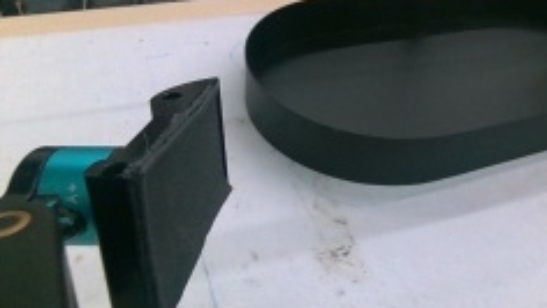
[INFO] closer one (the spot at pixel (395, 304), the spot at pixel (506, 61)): the spot at pixel (395, 304)
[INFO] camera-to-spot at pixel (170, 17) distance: 15.4 inches
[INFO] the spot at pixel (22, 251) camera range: 2.5 inches
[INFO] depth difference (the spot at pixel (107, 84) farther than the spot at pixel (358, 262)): 3.8 inches
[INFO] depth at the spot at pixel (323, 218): 9.1 inches
